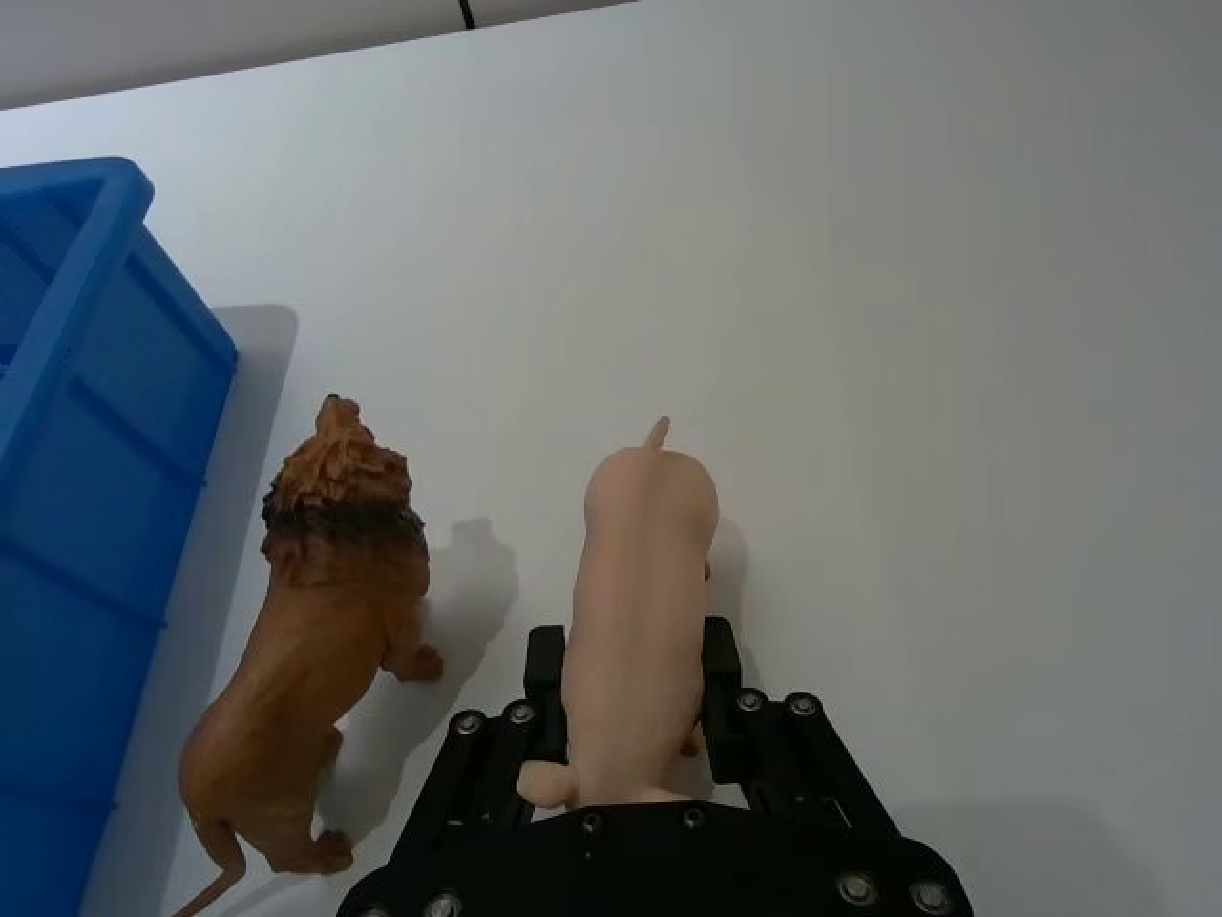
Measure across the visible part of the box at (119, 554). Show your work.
Real span ≈ 17.3 cm
Edges: (119, 157), (119, 780)
Apparent span = 780 - 157 = 623 px
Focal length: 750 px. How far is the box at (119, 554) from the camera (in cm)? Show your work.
Distance from the camera = focal length * real span / apparent span = 750 * 17.3 / 623 = 20.8 cm
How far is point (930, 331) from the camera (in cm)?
23.6
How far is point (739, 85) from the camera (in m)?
0.32
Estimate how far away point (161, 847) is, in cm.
18.1
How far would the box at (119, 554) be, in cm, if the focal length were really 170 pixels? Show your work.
Distance from the camera = focal length * real span / apparent span = 170 * 17.3 / 623 = 4.7 cm
